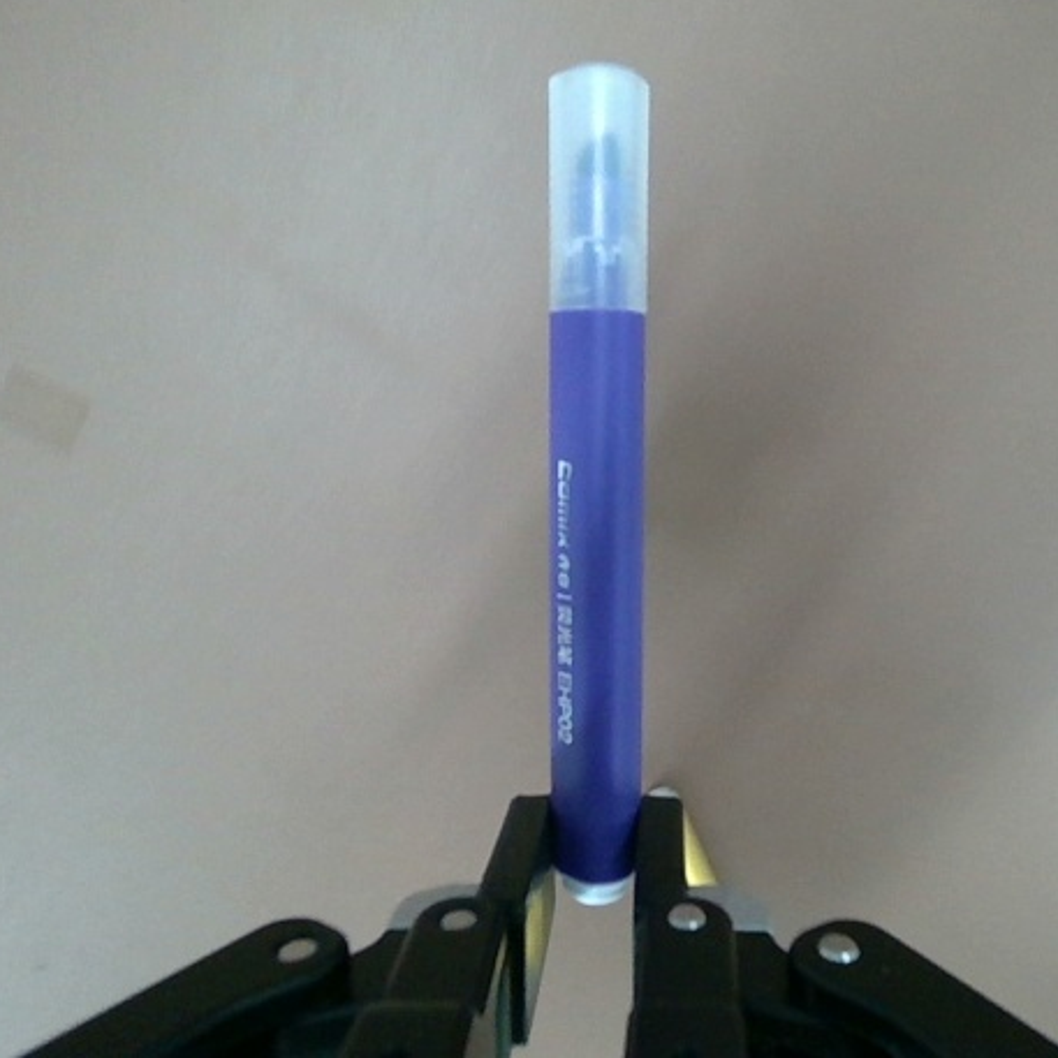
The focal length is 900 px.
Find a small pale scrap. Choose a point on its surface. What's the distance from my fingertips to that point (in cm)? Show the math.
Where the fingertips would meet: pixel (592, 851), depth ≈ 16.4 cm
Small pale scrap: pixel (35, 408), depth ≈ 34.0 cm
Forward = object depth - fingertip depth = 34.0 - 16.4 = 17.6 cm
Right of the fingertips ≈ -22.4 cm
Down from the fingertips ≈ -10.2 cm
Total distance = √(forward² + right² + down²) = √(17.6² + (-22.4)² + (-10.2)²) = 30.3 cm
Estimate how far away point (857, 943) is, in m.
0.109
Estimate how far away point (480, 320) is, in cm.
35.3
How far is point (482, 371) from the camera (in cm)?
35.8
